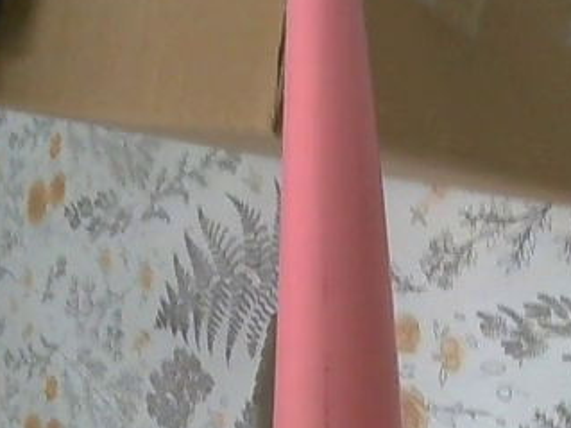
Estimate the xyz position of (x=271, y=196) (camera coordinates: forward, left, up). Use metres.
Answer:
(0.398, 0.008, 0.009)

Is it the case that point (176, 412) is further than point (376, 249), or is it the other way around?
point (176, 412)

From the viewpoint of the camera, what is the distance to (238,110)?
0.508 feet

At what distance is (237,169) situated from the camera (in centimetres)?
42.4

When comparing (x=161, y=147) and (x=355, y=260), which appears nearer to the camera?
(x=355, y=260)

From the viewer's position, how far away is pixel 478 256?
294mm

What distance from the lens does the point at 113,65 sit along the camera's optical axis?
198 millimetres

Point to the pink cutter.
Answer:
(332, 310)

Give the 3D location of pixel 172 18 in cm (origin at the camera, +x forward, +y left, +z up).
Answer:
(17.7, 2.7, 4.7)

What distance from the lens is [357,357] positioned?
0.069m

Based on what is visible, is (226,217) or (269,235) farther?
(226,217)

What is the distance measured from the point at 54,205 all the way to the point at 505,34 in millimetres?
482

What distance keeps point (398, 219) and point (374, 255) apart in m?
0.258

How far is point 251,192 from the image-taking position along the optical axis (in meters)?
0.412

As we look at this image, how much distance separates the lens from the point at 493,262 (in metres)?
0.289

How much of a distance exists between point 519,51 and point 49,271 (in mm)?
487

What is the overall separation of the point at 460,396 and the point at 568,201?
9.8 cm

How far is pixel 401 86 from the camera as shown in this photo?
0.567 feet
